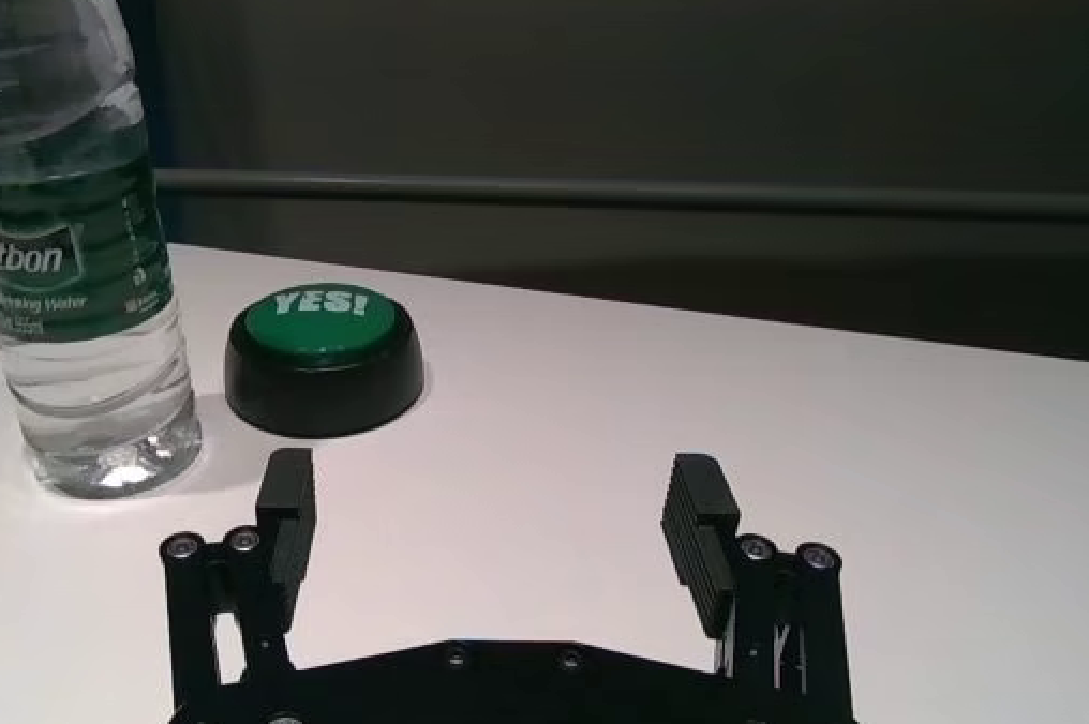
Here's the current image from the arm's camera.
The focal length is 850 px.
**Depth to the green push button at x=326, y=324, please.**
34.7 cm

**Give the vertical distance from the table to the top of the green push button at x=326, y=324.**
3.9 cm

